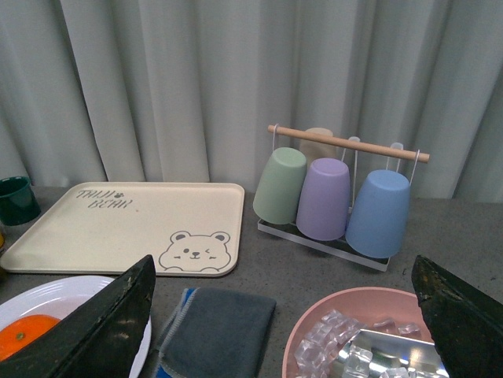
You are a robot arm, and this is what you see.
[INFO] lateral and vertical TCP move to the orange at [30, 327]: 24.8 cm left / 22.4 cm down.
[INFO] sideways move to the plate at [56, 298]: 27.1 cm left.
[INFO] the orange at [30, 327] distance along gripper axis: 14.1 cm.
[INFO] the dish rack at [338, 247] distance (gripper tips): 42.4 cm.
[INFO] the plate at [56, 298] offset above or below gripper aim (wrist camera): 26.2 cm down.
[INFO] distance camera to the plate at [56, 298]: 41.7 cm.
